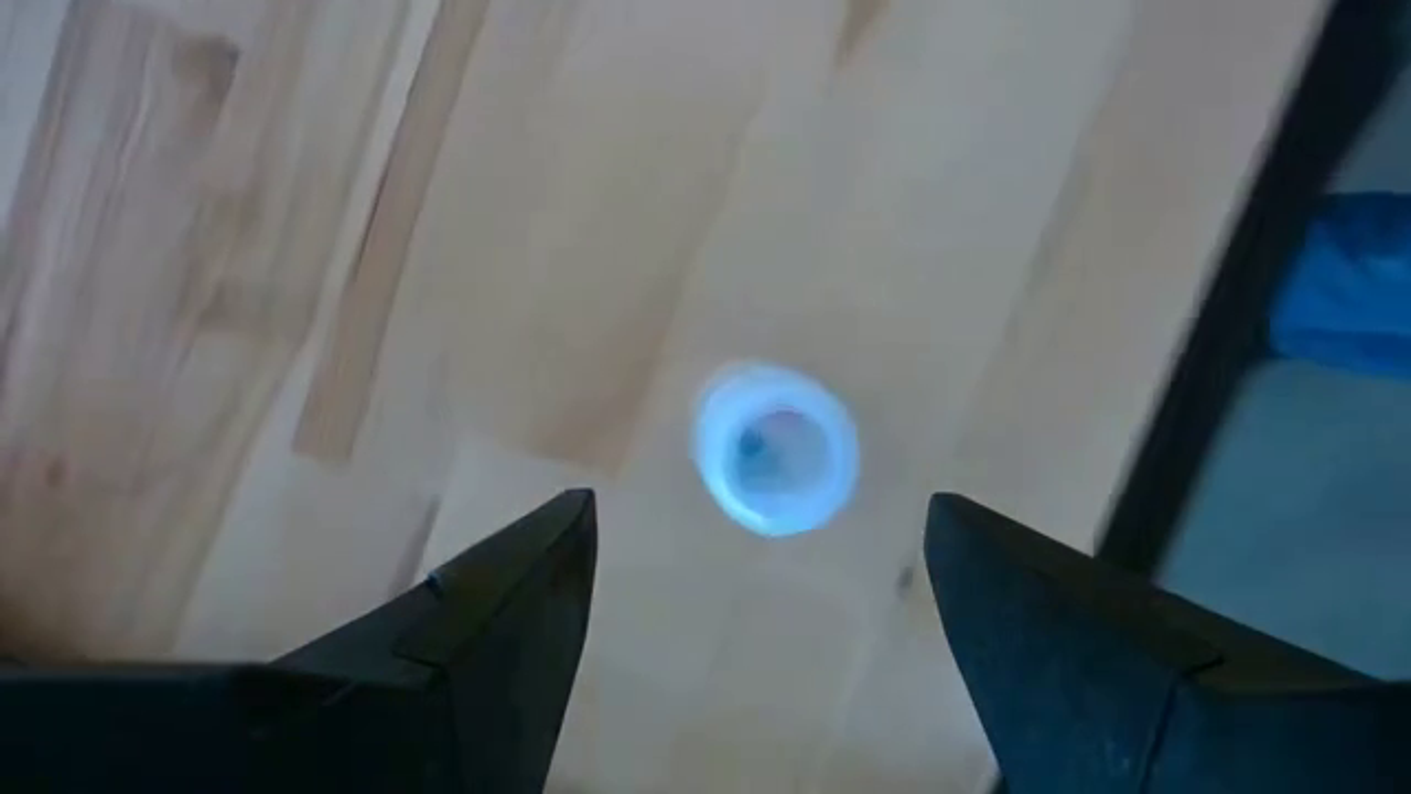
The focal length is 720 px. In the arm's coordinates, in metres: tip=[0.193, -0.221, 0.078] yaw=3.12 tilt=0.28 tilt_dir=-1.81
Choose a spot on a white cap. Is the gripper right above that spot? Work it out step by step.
White cap: at (774, 451)
Spot straight below the gripper: (724, 439)
Gap right in the picture ≈ 0.015 m
Gap up in the picture ≈ -0.004 m
Picture right, in the arm's axes = (cos(yaw), sin(yaw)) = (cos(3.12), sin(3.12)) = (-1.000, 0.022)
Picture up, in the arm's axes = (-sin(yaw), cos(yaw)) = (-0.022, -1.000)
Move = gap right × picture right + gap up × picture up = 0.015 × (-1.000, 0.022) + (-0.004) × (-0.022, -1.000) = (-0.015, 0.004) m
New position = tip + move = (0.193, -0.221) + (-0.015, 0.004) = (0.178, -0.217) m
Distance to move = √((-0.015)² + 0.004²) = 0.016 m
Lined up (within 0.02 m)? 0.016 < 0.02, so yes
